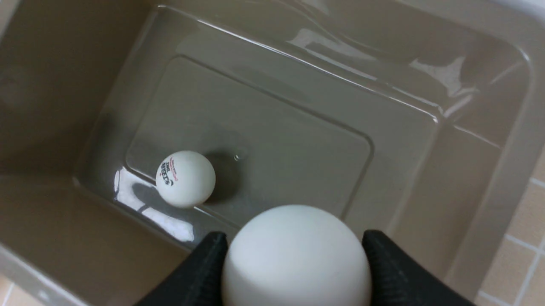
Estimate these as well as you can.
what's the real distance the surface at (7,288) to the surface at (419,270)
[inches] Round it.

Around 14 in, point to point.

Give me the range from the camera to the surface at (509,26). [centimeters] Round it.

Close to 17 cm.

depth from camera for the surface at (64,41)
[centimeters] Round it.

Somewhere near 27 cm.

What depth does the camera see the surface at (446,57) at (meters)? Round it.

Roughly 0.21 m.

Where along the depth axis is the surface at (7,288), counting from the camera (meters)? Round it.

0.31 m.

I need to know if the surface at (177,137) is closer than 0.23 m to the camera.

no

